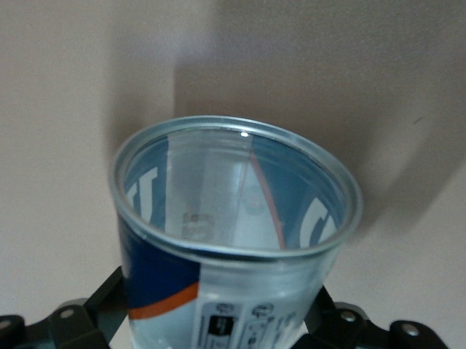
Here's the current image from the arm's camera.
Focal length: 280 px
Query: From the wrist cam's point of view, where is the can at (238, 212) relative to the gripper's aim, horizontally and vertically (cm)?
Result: right by 1.2 and up by 4.8
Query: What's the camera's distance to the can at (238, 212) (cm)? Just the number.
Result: 13.5
